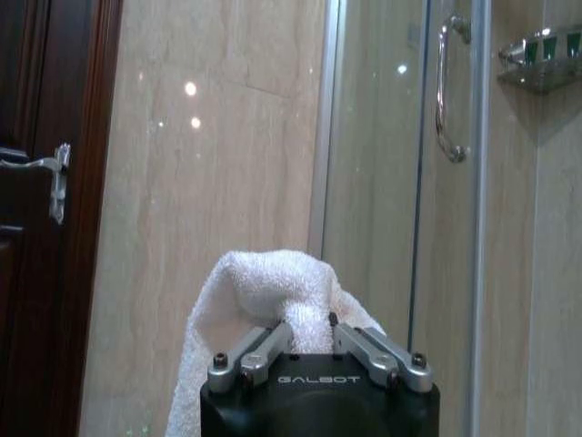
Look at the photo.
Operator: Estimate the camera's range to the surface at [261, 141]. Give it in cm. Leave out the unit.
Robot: 79.2
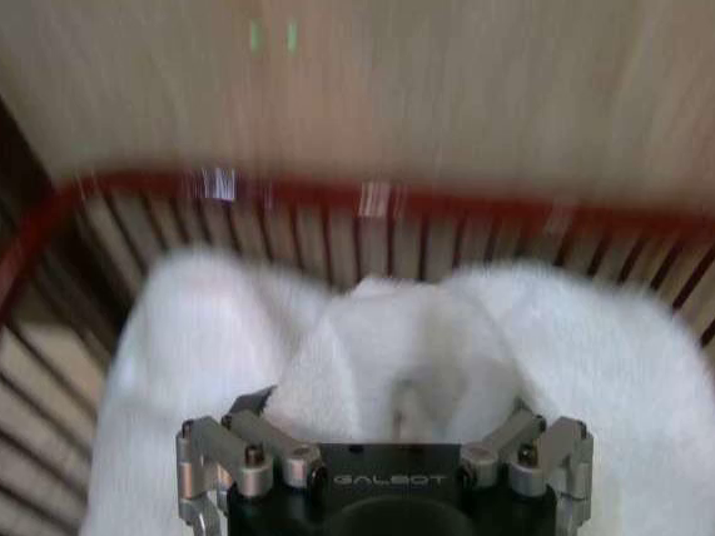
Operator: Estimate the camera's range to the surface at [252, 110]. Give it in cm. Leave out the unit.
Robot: 21.4
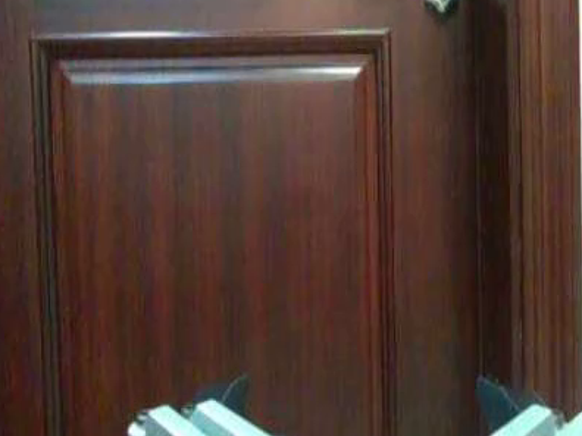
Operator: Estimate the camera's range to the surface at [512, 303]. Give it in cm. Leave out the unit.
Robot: 52.1
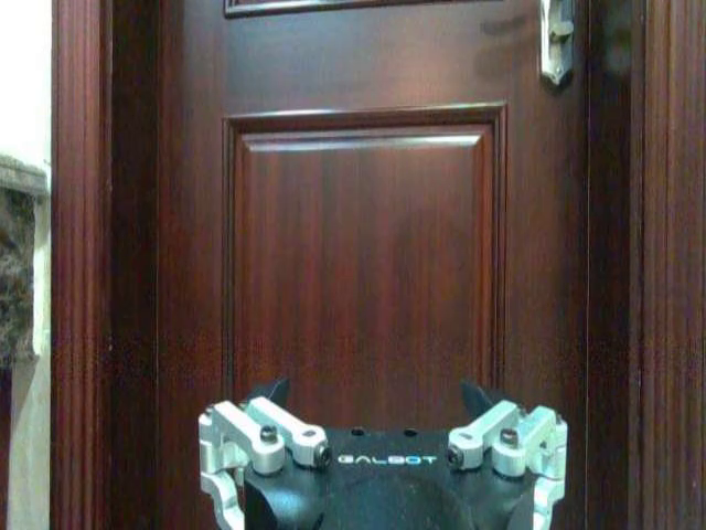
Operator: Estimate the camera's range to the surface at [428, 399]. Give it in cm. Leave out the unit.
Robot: 54.7
